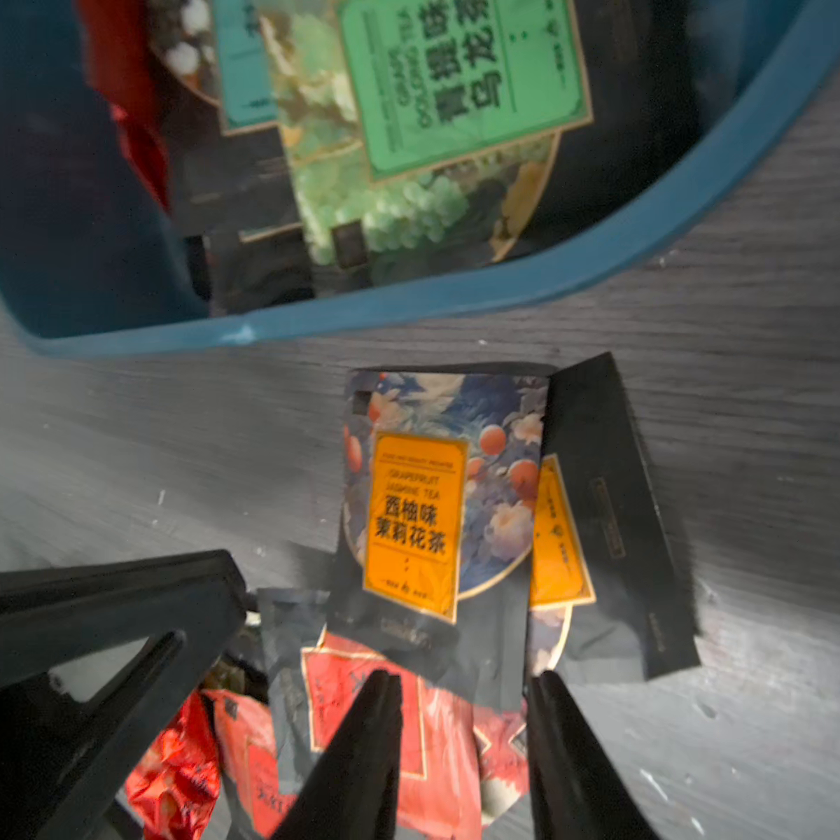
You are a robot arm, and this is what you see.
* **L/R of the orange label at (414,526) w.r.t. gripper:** Left.
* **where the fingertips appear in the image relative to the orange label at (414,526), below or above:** Below.
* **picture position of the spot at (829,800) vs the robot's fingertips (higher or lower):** Lower.
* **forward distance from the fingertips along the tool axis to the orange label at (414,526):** 54 millimeters.
